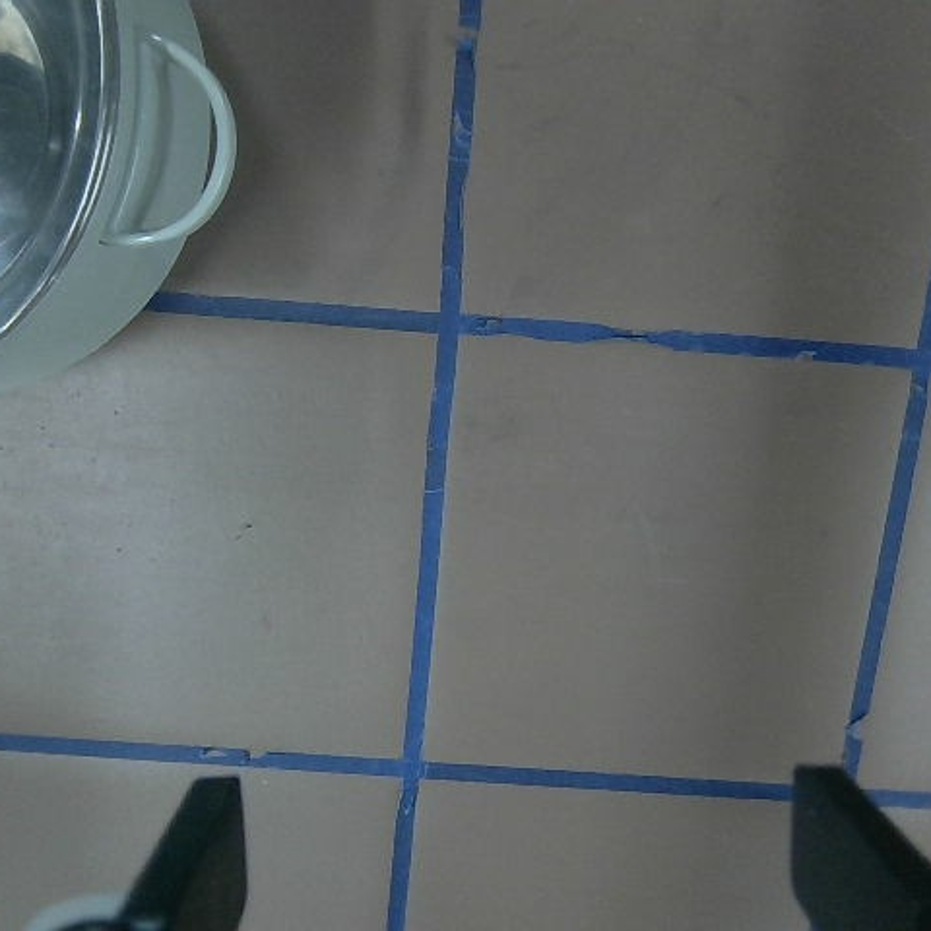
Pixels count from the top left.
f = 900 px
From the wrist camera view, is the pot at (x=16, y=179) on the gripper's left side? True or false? true
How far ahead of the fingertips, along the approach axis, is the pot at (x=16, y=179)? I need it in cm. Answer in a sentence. Depth-wise, along the approach, the pot at (x=16, y=179) lies in front of the fingers by 23.8 centimeters.
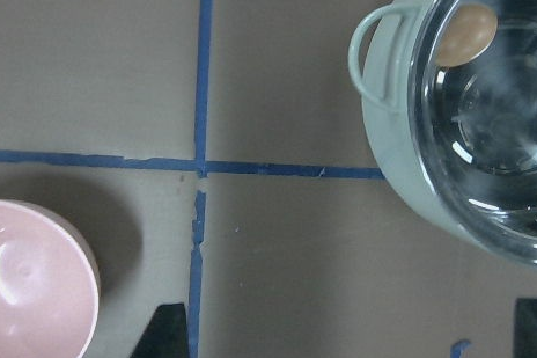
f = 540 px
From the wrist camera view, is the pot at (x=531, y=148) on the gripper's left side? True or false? false
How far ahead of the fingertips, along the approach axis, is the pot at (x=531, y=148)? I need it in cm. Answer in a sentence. Depth-wise, along the approach, the pot at (x=531, y=148) lies in front of the fingers by 28.9 centimeters.
